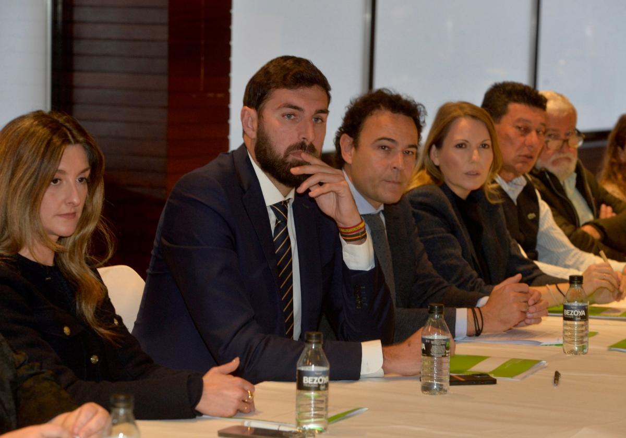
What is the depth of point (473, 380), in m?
4.160
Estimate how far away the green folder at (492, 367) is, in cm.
450.7
